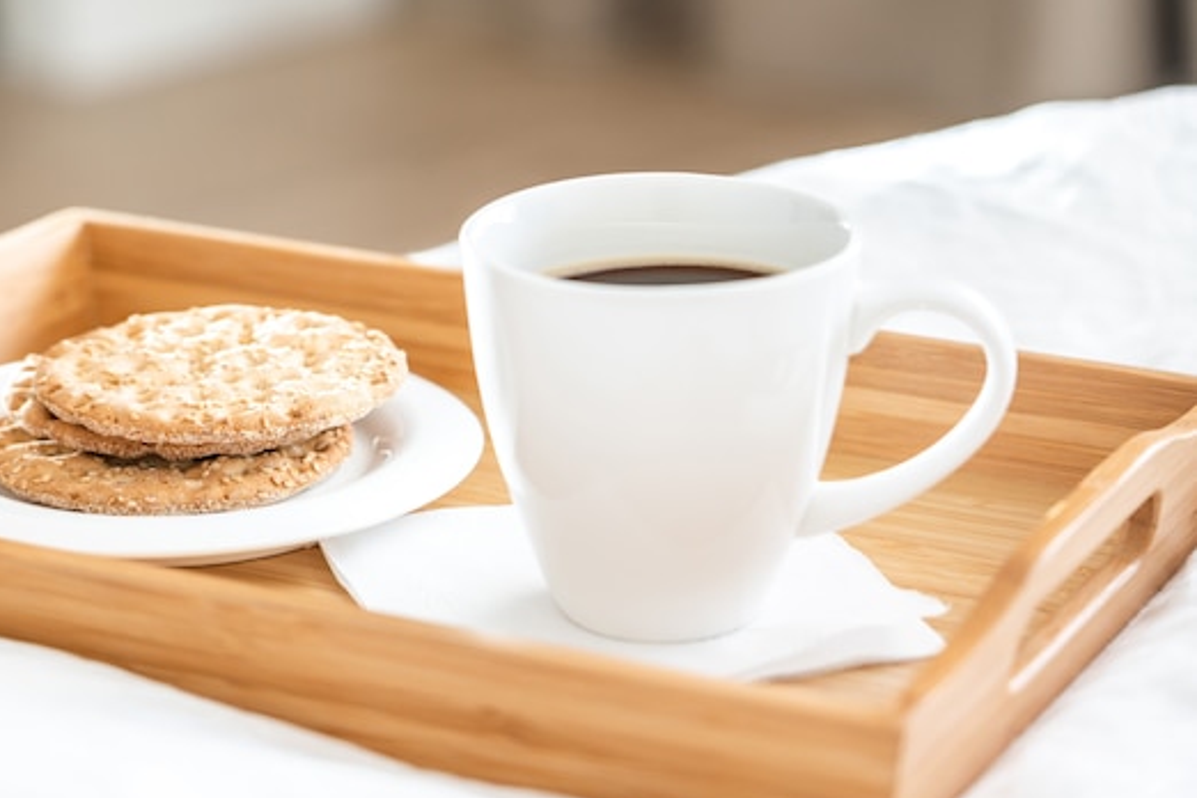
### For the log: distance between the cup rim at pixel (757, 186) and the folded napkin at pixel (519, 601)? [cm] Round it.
11 cm

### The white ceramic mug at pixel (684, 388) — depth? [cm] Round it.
71 cm

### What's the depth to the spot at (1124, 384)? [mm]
857 mm

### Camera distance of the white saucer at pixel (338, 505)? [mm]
799 mm

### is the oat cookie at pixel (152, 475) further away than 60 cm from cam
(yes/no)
yes

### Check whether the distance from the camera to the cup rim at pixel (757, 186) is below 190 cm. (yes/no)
yes

